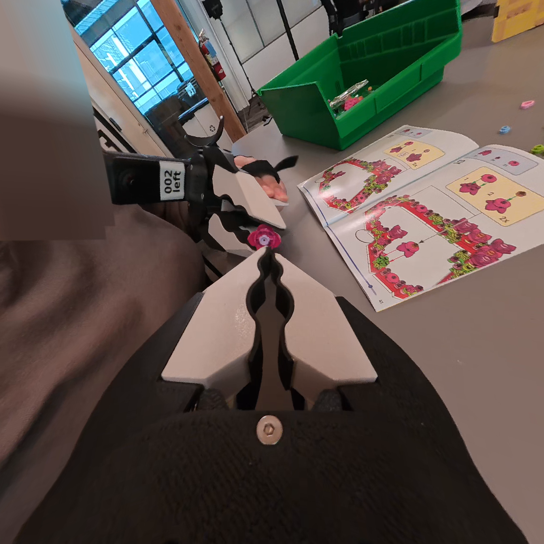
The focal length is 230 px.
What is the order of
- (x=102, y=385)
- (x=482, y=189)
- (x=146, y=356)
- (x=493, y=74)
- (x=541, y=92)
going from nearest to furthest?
1. (x=146, y=356)
2. (x=102, y=385)
3. (x=482, y=189)
4. (x=541, y=92)
5. (x=493, y=74)

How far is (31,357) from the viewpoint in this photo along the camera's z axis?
14.9 cm

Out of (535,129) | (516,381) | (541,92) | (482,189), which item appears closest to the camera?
(516,381)

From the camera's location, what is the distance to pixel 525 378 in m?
0.118

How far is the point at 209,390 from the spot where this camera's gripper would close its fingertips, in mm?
104

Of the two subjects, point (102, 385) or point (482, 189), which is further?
point (482, 189)

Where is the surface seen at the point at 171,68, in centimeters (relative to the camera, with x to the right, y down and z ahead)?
(-186.2, -376.9, 422.0)

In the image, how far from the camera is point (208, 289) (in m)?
0.100

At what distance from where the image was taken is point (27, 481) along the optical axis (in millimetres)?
126

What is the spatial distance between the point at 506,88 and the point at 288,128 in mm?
339

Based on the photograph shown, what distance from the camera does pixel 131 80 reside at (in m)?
4.136

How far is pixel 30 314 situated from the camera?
0.161m

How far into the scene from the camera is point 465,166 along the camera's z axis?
213mm

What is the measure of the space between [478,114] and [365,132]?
0.443 ft

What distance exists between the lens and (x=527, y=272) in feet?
0.481

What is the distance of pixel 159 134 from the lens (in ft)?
13.862

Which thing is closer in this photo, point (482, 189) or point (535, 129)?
point (482, 189)

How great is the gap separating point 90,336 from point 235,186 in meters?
0.158

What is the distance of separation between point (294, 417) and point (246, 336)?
0.031m

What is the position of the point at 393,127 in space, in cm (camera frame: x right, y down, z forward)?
(17.9, -21.1, 33.5)

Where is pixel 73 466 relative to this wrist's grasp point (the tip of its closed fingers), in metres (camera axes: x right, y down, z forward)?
(-0.041, 0.055, -0.105)

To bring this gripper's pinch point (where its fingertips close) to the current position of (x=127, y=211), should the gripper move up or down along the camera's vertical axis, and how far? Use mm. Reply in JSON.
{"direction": "up", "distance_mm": 57}

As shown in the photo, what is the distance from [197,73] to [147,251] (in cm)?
294.8

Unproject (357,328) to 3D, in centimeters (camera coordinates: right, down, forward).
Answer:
(3.0, 2.0, 8.0)

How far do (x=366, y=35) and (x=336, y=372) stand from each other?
610mm

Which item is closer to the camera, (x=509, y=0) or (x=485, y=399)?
(x=485, y=399)

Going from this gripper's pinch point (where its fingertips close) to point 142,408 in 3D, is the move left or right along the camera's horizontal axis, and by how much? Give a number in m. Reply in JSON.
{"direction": "left", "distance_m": 0.032}
